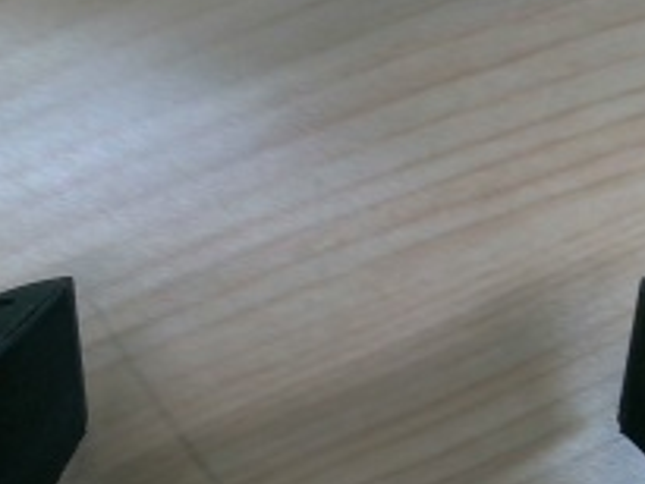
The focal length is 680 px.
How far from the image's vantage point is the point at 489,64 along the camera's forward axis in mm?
122

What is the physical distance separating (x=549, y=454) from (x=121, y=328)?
0.071 m

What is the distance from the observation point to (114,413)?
10.4 cm

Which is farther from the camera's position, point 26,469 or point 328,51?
point 328,51

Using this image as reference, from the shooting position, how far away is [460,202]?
11.6 cm

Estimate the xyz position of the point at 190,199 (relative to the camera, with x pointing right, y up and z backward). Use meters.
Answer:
(-0.022, 0.007, -0.112)

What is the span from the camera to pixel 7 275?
4.19 inches

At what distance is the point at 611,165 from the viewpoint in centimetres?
12.0

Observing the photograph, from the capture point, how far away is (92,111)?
0.371 feet

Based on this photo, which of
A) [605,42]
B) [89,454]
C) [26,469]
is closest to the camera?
[26,469]

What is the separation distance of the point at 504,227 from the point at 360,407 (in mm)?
39

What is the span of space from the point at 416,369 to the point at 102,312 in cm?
5.1

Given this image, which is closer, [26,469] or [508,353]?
[26,469]

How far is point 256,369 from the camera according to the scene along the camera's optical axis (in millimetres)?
108

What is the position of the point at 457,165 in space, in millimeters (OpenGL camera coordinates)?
(23, 13, -118)

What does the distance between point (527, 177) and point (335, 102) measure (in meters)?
0.035

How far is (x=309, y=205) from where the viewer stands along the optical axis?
11.4 cm

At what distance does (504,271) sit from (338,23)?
0.051 m

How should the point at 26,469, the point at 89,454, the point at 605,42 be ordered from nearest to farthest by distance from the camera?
1. the point at 26,469
2. the point at 89,454
3. the point at 605,42

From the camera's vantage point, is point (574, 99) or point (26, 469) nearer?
point (26, 469)

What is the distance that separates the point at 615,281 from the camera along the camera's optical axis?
0.116 meters

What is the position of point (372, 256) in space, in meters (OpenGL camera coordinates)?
(0.008, -0.002, -0.113)

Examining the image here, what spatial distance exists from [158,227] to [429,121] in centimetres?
4.9
